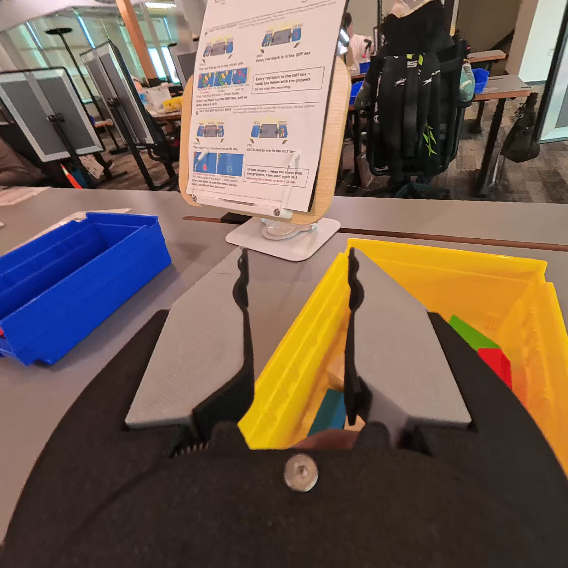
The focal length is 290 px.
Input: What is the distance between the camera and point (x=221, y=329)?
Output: 86 mm.
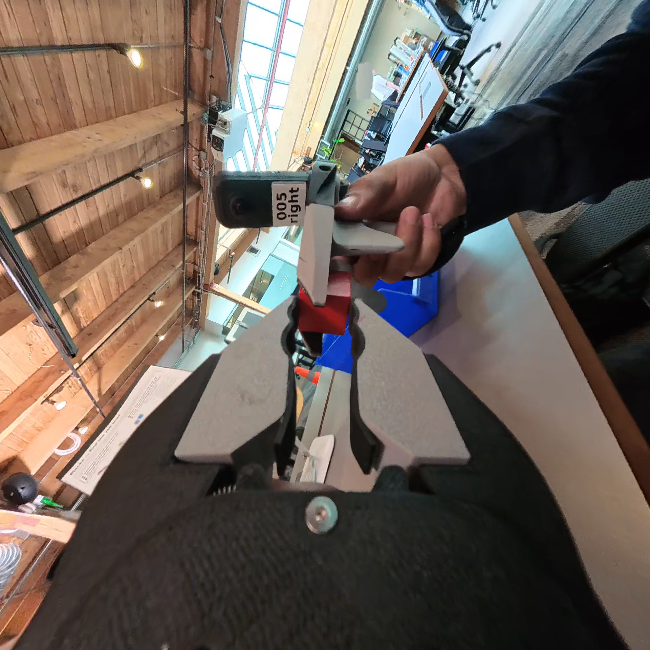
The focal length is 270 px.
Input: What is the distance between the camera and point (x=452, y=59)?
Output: 3270 mm.
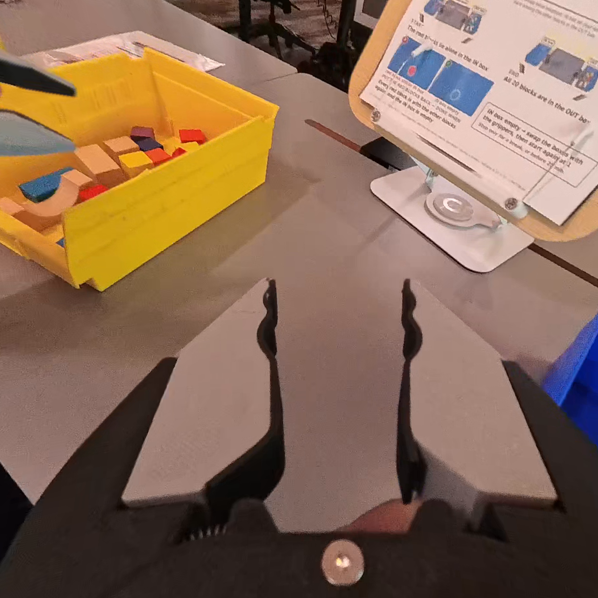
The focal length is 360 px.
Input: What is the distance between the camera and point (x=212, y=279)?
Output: 402 mm.
